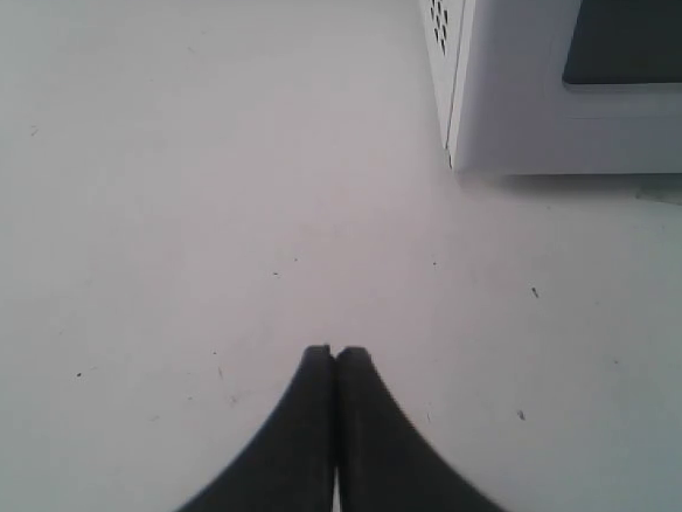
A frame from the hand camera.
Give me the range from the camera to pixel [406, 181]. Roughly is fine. roughly 0.39 m
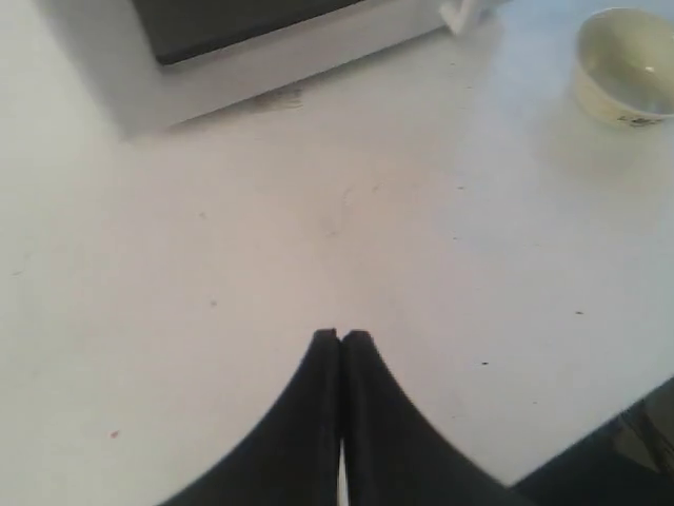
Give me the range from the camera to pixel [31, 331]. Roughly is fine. roughly 0.38 m
